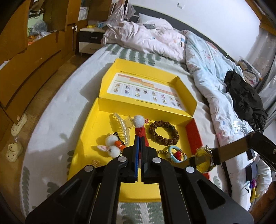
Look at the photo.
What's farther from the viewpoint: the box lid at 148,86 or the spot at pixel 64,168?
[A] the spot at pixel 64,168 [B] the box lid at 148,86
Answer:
[B] the box lid at 148,86
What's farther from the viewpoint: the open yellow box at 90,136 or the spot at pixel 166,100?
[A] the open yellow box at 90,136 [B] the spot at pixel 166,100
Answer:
[B] the spot at pixel 166,100
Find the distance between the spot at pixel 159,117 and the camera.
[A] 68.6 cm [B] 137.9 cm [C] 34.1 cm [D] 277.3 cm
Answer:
[C] 34.1 cm
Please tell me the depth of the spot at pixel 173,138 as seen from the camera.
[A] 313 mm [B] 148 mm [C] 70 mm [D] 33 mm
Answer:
[A] 313 mm
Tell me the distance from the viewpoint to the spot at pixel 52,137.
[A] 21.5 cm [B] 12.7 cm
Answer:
[A] 21.5 cm
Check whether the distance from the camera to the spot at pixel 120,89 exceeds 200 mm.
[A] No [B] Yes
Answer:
[B] Yes
